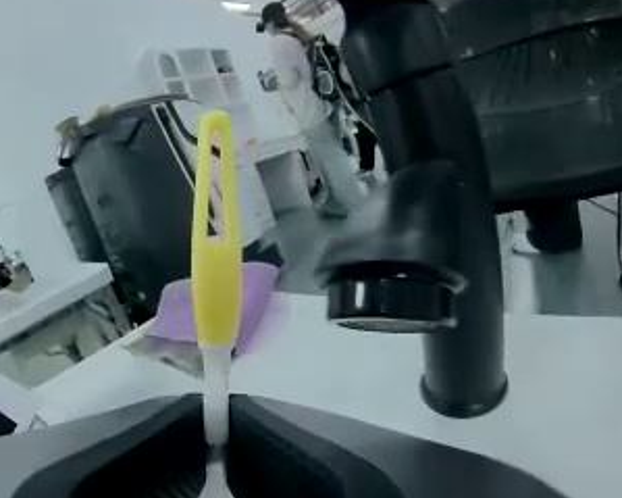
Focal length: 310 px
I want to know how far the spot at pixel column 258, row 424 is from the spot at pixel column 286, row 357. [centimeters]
Approximately 16.3 centimetres
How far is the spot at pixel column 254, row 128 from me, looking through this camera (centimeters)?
Approximately 308.0 centimetres
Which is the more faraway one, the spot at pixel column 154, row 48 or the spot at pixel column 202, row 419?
The spot at pixel column 154, row 48
